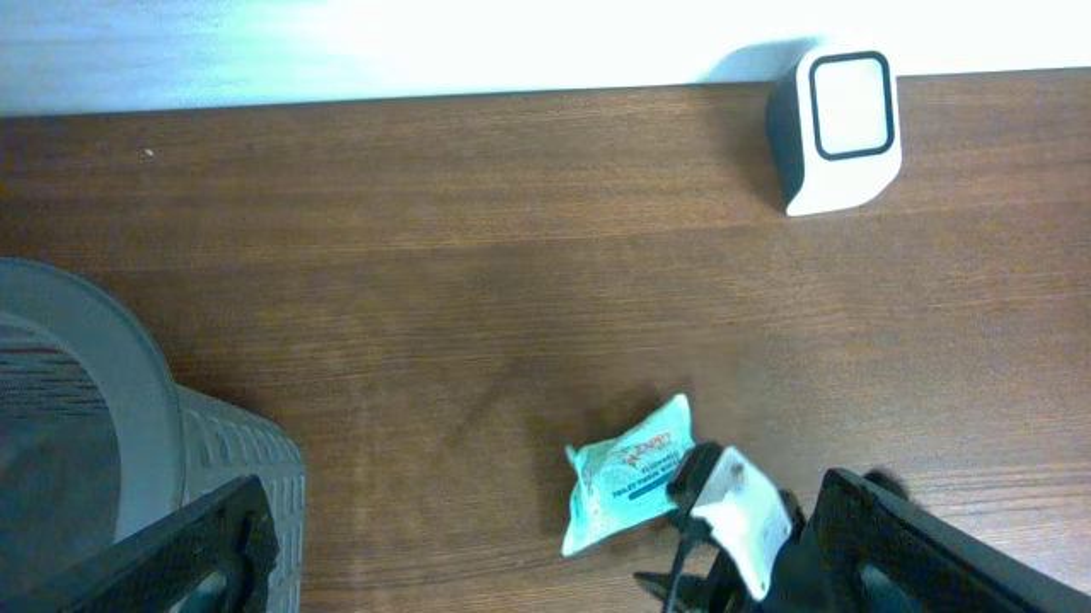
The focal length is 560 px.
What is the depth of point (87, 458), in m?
0.421
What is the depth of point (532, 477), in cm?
44.7
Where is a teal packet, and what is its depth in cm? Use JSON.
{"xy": [626, 465], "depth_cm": 42.9}
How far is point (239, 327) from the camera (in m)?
0.457
